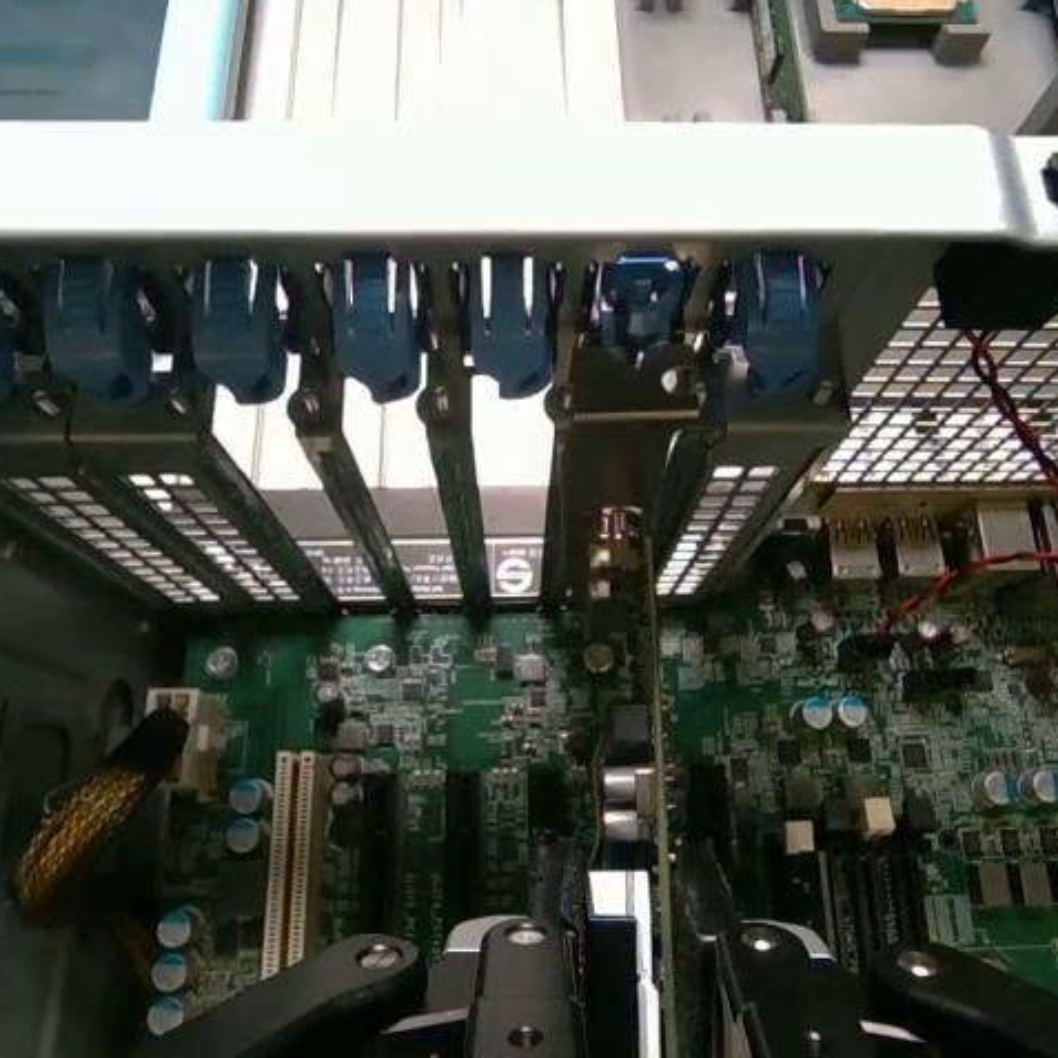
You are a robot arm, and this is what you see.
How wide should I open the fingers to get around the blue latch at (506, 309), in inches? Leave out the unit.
0.5

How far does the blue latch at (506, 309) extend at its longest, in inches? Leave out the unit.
0.8

